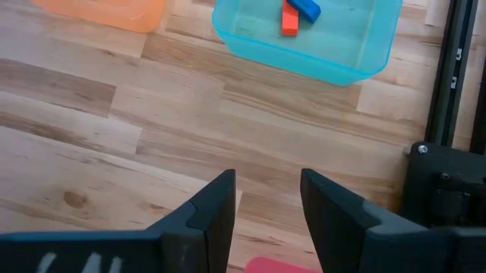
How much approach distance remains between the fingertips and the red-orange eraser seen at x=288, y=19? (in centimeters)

Around 25.3 cm forward.

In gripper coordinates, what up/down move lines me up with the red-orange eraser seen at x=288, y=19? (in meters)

It's 0.087 m up in the gripper's frame.

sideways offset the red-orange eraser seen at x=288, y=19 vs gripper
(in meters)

About 0.041 m right.

